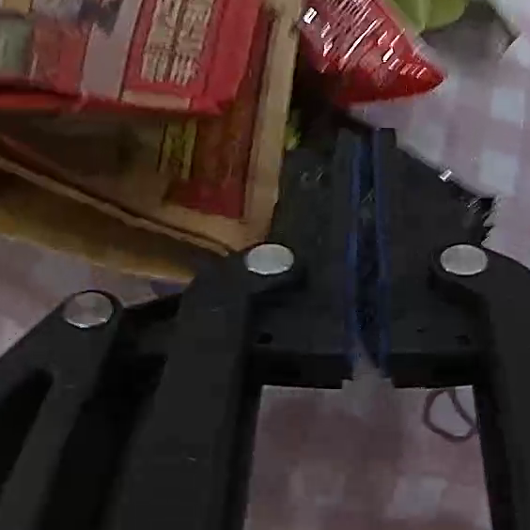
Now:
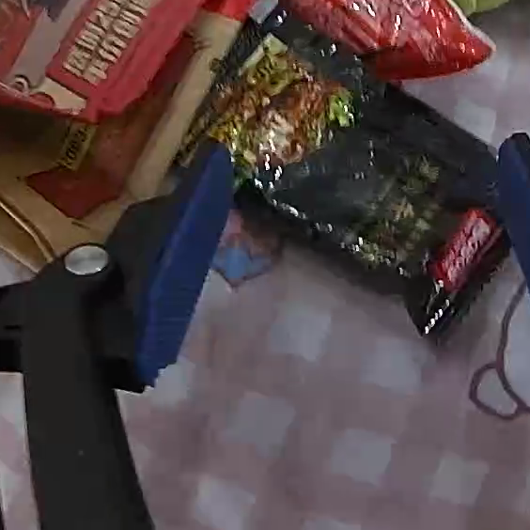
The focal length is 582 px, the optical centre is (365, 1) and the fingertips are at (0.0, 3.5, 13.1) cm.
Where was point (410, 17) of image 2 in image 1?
[359, 39]
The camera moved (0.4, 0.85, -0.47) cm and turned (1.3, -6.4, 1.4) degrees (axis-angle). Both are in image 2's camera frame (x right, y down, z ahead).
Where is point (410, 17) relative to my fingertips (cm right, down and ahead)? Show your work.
Match in image 1: (359, 39)
Lens distortion: small
Corrected for the turn = (359, 39) rotated by (-1.3, 6.4, -1.4) degrees = (425, 52)
Shift in y = 52 - 17 = 35 px
Pixels from centre = 52 - 1 = 51 px
Depth = (focal length * move down - pixels from centre * move ahead) / shift = (582 * 0.85 - 51 * (-0.47)) / 35 = (494.7 - (-23.97)) / 35 = 518.67 / 35 = 14.8 cm
Right of the camera = (x - centre x) * depth / focal length = (410 - 365) * 14.8 / 582 = 1.1 cm
Down from the camera = (y - centre y) * depth / focal length = (17 - 1) * 14.8 / 582 = 0.4 cm
From the fingertips = (right, down, depth) - fingertips = (1.1, 0.4, 14.8) - (0.0, 3.5, 13.1) = (1.1, -3.1, 1.7) cm
Between the fingers? no
